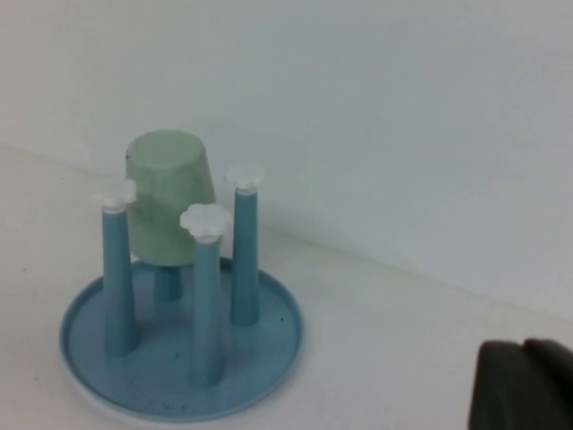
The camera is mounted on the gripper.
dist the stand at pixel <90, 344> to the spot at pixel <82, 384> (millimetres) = 39
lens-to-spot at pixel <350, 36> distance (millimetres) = 493
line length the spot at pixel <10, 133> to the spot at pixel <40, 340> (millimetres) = 332
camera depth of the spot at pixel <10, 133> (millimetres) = 713
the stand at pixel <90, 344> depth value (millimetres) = 464
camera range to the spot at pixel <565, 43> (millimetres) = 436
